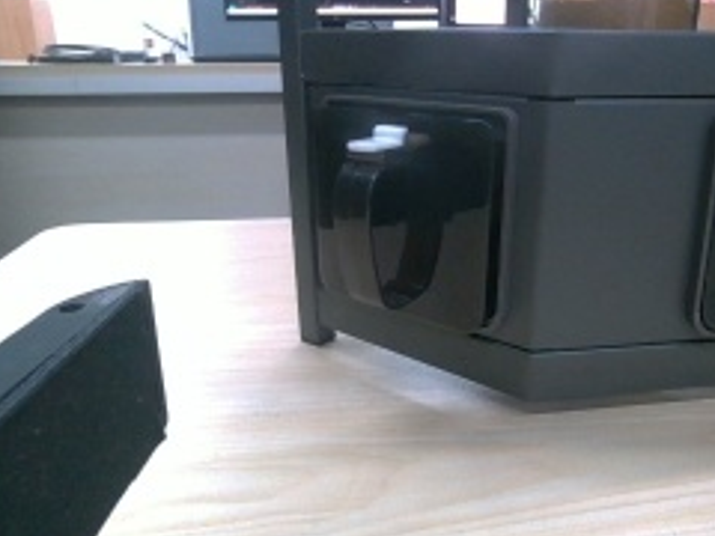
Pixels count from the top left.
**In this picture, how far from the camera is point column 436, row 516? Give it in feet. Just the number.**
0.6

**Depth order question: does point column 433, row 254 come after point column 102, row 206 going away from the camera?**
no

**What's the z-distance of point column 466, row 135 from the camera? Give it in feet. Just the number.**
0.7

